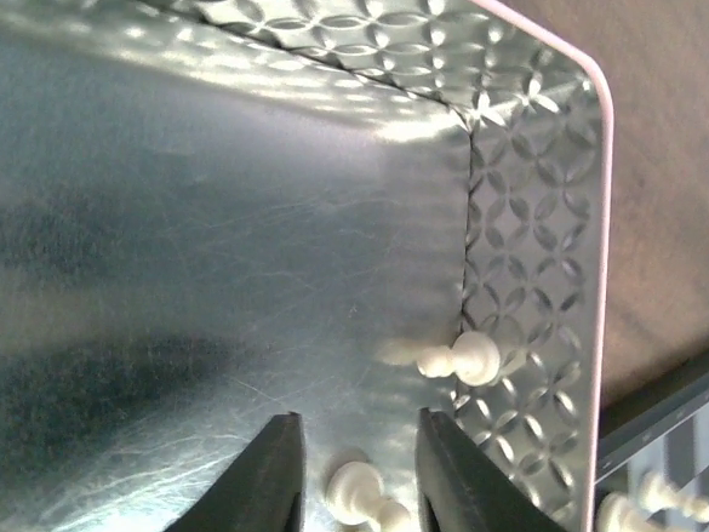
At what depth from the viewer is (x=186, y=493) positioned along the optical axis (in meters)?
0.106

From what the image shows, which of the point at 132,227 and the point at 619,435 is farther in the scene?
the point at 619,435

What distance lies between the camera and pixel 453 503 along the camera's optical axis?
0.229 feet

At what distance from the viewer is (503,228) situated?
14.0 cm

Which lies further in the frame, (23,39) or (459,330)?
(459,330)

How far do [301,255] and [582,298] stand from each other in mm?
71

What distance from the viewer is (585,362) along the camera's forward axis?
0.116 m

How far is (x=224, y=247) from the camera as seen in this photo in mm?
110

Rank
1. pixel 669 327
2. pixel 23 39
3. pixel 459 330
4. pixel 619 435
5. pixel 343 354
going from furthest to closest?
pixel 669 327 → pixel 619 435 → pixel 459 330 → pixel 343 354 → pixel 23 39

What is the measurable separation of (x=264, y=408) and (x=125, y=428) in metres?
0.031

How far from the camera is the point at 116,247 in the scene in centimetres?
9.7

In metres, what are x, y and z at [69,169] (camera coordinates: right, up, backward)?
(-0.055, 0.019, -0.092)

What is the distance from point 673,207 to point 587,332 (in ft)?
0.561

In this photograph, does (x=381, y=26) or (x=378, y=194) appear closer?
(x=381, y=26)

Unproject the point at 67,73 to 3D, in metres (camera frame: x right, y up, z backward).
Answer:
(-0.056, 0.037, -0.092)

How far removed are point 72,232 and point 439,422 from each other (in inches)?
3.12

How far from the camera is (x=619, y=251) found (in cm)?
21.3

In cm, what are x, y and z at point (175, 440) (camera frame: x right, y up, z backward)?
(-4.0, -3.9, -10.5)

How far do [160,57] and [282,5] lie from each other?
28 mm

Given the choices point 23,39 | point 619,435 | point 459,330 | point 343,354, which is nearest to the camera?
point 23,39

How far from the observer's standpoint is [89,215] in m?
0.094

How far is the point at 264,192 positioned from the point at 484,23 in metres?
0.061

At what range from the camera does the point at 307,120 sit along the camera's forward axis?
4.73 inches
